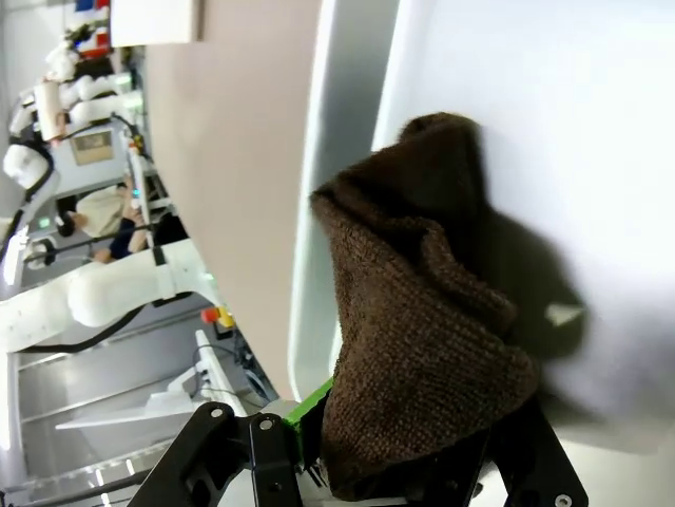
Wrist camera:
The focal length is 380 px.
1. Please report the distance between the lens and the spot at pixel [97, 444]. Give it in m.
2.462
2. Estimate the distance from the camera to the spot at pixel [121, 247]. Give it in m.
2.554
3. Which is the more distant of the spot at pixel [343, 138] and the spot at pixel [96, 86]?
spot at pixel [96, 86]
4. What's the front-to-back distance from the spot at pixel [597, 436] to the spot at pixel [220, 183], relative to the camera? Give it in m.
0.277
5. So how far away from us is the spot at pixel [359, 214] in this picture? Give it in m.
0.106
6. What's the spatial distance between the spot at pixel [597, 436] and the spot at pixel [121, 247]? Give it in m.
2.980
